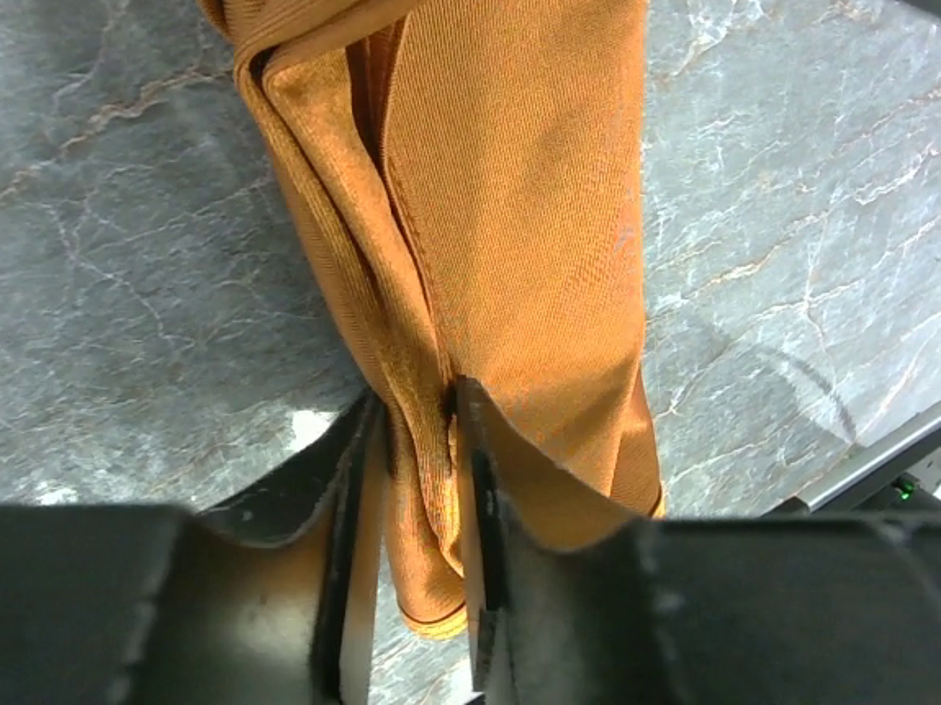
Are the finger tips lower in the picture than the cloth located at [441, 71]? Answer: Yes.
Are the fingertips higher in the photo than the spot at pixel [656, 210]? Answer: No.
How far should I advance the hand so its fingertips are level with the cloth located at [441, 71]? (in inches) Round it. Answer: About 1 inch, forward only.
